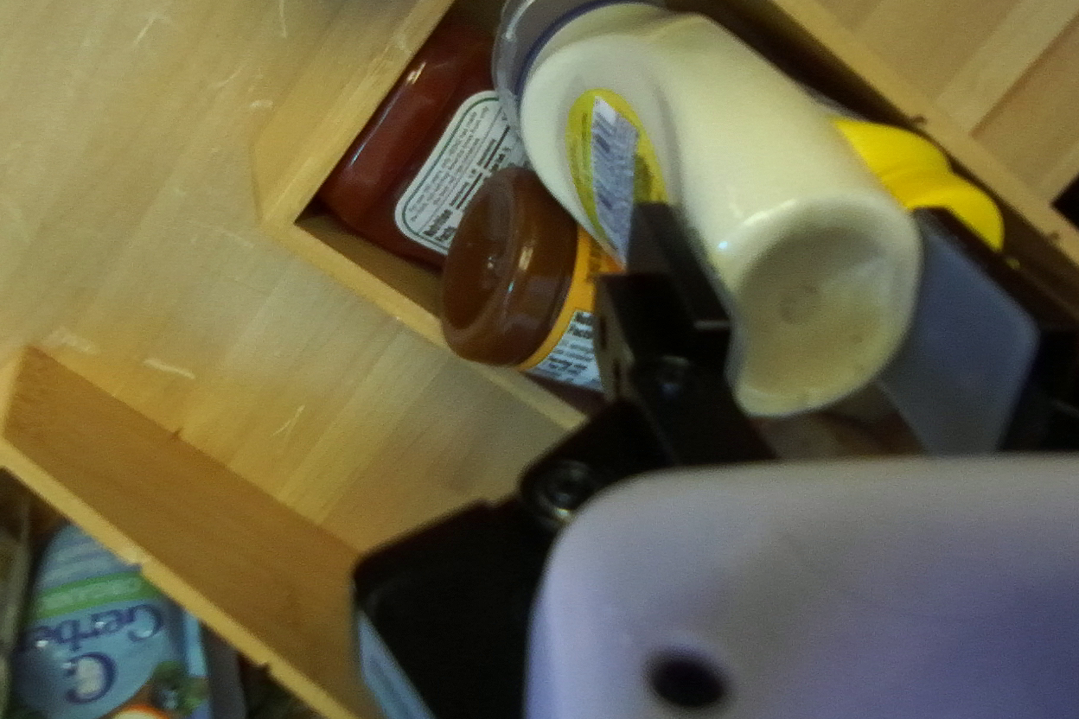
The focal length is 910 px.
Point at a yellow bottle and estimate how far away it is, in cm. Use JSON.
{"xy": [927, 172], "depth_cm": 22.1}
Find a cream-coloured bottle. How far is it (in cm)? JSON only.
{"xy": [730, 146], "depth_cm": 16.1}
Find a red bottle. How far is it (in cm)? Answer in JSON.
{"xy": [418, 156], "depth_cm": 27.0}
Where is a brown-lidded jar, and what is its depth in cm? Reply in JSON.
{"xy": [507, 268], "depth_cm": 24.0}
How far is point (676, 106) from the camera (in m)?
0.179
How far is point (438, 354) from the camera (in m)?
0.385
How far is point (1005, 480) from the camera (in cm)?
9.0
